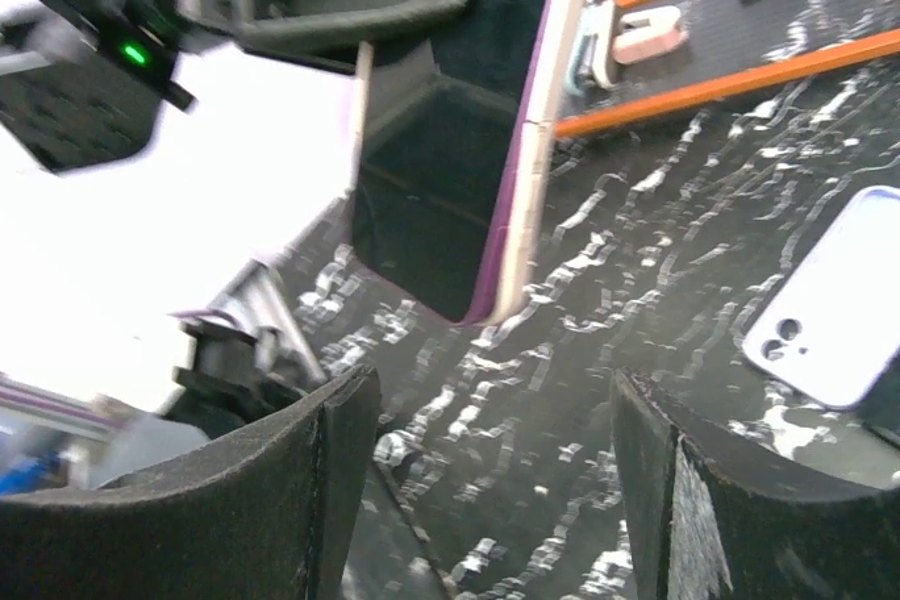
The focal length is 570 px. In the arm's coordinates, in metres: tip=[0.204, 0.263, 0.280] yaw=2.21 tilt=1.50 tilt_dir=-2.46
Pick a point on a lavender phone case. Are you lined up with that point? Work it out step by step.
Lavender phone case: pixel (865, 292)
Spot straight below the gripper: (734, 557)
Error right in the picture ~ 0.117 m
Error up in the picture ~ 0.146 m
Picture right, in the arm's axes = (cos(yaw), sin(yaw)) = (cos(2.21), sin(2.21)) = (-0.597, 0.803)
Picture up, in the arm's axes = (-sin(yaw), cos(yaw)) = (-0.803, -0.597)
Move = error right * picture right + error up * picture up = 0.117 * (-0.597, 0.803) + 0.146 * (-0.803, -0.597) = (-0.187, 0.007) m
Target = tip + move = (0.204, 0.263) + (-0.187, 0.007) = (0.017, 0.270) m
Distance to move = sqrt((-0.187)**2 + 0.007**2) = 0.187 m
Lined up (within 0.02 m)? 0.187 >= 0.02, so no
